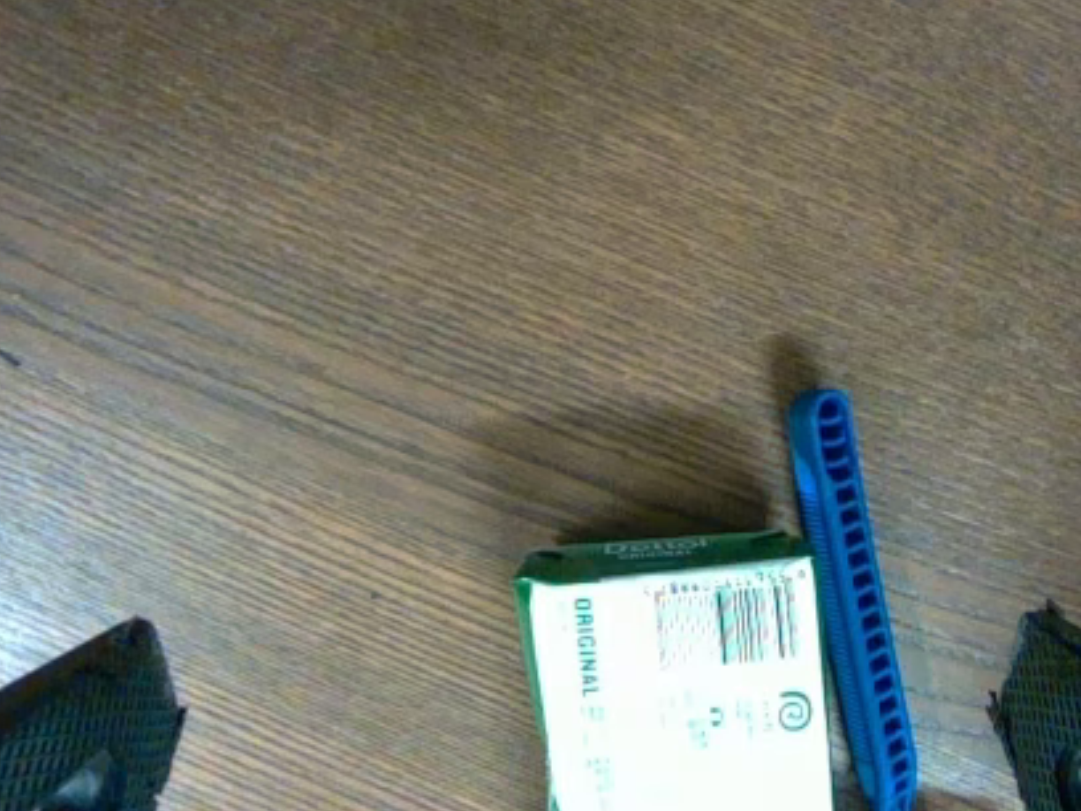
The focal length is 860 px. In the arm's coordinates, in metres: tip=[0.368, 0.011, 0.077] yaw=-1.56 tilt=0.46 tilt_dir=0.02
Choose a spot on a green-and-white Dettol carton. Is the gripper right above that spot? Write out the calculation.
Green-and-white Dettol carton: pixel (674, 650)
Where the gripper would land: (592, 519)
Error right in the picture ≈ 0.015 m
Error up in the picture ≈ -0.018 m
Picture right, in the arm's axes = (cos(yaw), sin(yaw)) = (cos(-1.56), sin(-1.56)) = (0.011, -1.000)
Picture up, in the arm's axes = (-sin(yaw), cos(yaw)) = (1.000, 0.011)
Move = error right * picture right + error up * picture up = 0.015 * (0.011, -1.000) + (-0.018) * (1.000, 0.011) = (-0.018, -0.015) m
Target = tip + move = (0.368, 0.011) + (-0.018, -0.015) = (0.350, -0.004) m
Distance to move = sqrt((-0.018)^2 + (-0.015)^2) = 0.023 m
Lined up (within 0.02 m)? 0.023 >= 0.02, so no
